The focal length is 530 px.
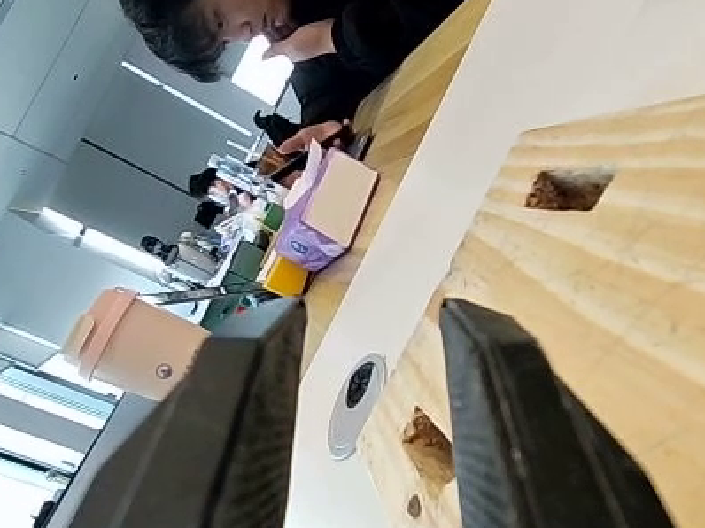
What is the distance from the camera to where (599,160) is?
0.518 feet

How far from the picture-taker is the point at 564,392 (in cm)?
6.9

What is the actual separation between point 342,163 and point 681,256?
538 millimetres

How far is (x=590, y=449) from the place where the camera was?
6.3cm

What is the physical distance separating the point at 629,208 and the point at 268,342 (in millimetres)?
105

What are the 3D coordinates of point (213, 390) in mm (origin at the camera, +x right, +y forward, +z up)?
(-17, 67, -16)

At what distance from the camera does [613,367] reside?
117 mm

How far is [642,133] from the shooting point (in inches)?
5.78

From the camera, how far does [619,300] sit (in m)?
0.12

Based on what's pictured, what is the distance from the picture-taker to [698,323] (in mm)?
103

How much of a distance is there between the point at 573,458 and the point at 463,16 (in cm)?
63.7

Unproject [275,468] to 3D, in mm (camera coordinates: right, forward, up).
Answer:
(-11, 75, -28)

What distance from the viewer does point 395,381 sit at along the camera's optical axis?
21.0cm

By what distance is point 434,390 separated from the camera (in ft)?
0.58

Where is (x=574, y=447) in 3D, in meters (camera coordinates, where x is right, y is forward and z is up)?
(0.026, 0.063, -0.021)

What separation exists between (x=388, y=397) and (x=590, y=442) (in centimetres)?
14.9
